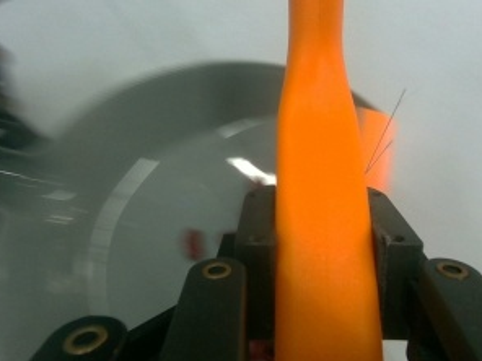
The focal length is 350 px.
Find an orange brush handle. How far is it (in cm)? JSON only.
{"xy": [328, 337], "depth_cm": 7.3}
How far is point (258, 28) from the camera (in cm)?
23.4
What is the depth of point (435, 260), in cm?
7.5
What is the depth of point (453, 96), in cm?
18.6
